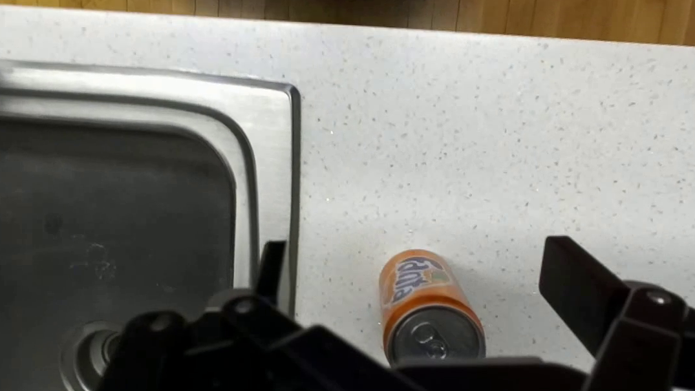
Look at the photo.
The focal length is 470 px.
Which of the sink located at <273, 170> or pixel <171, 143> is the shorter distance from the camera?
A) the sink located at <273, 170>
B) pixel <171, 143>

A)

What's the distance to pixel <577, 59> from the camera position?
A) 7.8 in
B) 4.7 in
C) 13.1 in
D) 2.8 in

C)

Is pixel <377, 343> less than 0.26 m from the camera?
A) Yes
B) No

B)

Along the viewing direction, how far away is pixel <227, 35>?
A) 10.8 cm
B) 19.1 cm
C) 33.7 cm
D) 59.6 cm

C)

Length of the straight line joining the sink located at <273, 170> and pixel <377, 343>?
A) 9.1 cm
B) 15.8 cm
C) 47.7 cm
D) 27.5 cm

B)

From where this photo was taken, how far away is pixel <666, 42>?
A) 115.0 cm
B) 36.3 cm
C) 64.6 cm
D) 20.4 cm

A)

